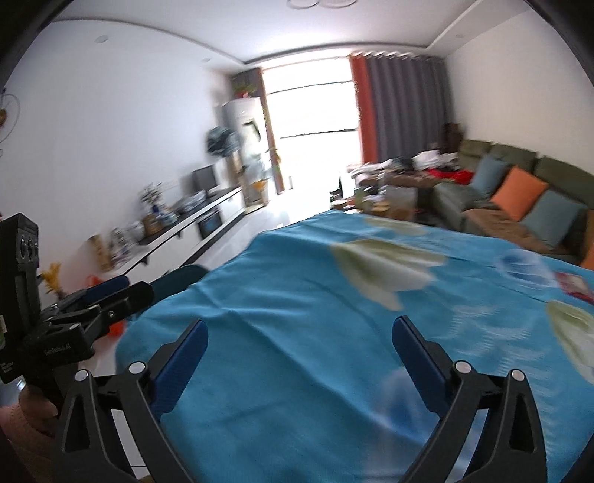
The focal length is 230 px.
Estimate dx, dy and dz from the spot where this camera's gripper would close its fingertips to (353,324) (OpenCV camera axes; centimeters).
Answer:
(4.6, 2.2, 6.1)

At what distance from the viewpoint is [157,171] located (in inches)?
69.96

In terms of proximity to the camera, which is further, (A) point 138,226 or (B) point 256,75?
(B) point 256,75

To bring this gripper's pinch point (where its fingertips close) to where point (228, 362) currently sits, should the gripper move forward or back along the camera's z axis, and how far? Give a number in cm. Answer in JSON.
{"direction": "forward", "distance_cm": 4.1}

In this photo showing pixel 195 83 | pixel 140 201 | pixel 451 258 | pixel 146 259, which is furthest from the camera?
pixel 195 83

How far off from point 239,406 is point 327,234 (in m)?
0.281

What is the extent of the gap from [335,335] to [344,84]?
12.703 ft

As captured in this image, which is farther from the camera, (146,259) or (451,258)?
(146,259)

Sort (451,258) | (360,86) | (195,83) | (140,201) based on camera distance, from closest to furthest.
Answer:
(451,258), (140,201), (195,83), (360,86)

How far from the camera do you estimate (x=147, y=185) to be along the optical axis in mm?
1674

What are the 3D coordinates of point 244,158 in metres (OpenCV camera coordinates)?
(-0.784, -1.394, 2.935)

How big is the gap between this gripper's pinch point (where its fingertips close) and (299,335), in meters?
0.068

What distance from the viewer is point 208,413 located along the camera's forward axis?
0.128 m

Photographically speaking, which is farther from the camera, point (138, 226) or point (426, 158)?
point (426, 158)

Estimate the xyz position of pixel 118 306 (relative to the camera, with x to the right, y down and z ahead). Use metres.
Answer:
(-0.136, 0.037, 0.129)

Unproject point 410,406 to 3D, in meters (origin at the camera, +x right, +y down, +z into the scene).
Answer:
(0.074, 0.099, 0.115)

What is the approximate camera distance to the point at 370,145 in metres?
2.958

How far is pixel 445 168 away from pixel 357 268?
2612mm

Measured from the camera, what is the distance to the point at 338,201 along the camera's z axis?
116.2cm

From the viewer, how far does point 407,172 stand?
6.942 ft

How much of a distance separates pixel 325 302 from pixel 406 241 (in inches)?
6.69

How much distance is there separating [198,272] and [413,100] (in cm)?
355.7

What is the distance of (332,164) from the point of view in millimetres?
3656

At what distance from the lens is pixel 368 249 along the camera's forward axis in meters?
0.298

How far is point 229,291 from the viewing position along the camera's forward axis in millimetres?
260

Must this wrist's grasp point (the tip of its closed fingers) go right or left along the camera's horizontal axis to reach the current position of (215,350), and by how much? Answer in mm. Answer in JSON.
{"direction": "left", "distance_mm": 76}

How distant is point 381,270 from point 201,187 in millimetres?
2582
